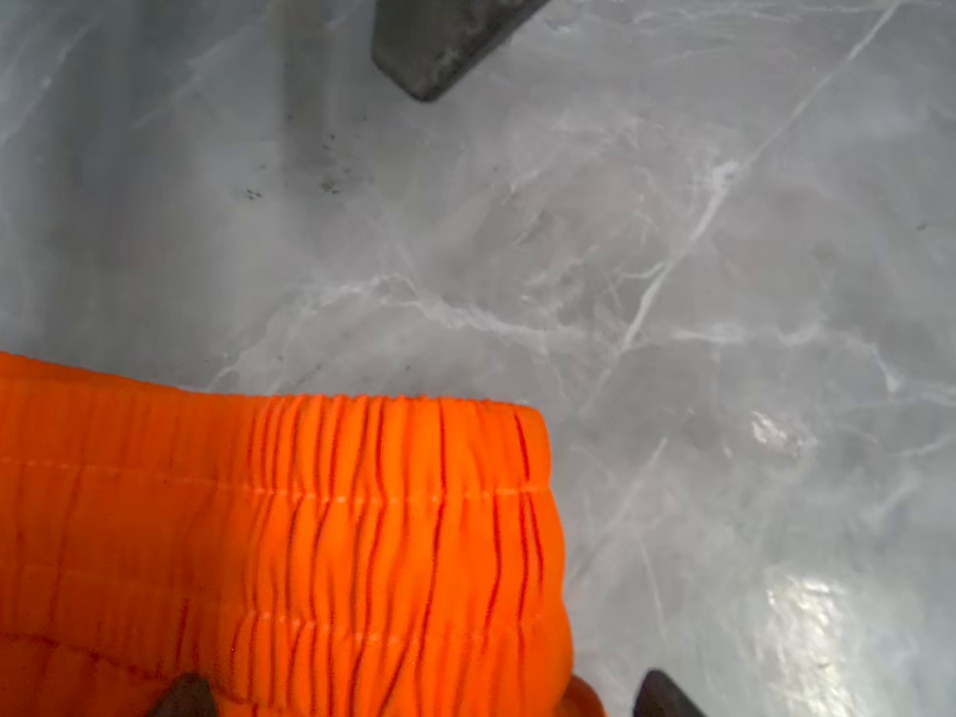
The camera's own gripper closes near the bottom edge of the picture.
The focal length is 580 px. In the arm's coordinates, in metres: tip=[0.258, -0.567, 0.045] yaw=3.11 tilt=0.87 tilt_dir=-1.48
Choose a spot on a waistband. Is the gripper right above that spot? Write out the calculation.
Waistband: pixel (394, 534)
Where the gripper would land: (421, 709)
Error right in the image ~ -0.002 m
Error up in the image ~ 0.023 m
Image right, in the arm's axes = (cos(yaw), sin(yaw)) = (cos(3.11), sin(3.11)) = (-1.000, 0.032)
Image up, in the arm's axes = (-sin(yaw), cos(yaw)) = (-0.032, -1.000)
Move = error right * image right + error up * image up = -0.002 * (-1.000, 0.032) + 0.023 * (-0.032, -1.000) = (0.001, -0.023) m
Target = tip + move = (0.258, -0.567) + (0.001, -0.023) = (0.259, -0.590) m
Length of the move = sqrt(0.001**2 + (-0.023)**2) = 0.023 m
Lined up (within 0.02 m)? 0.023 >= 0.02, so no
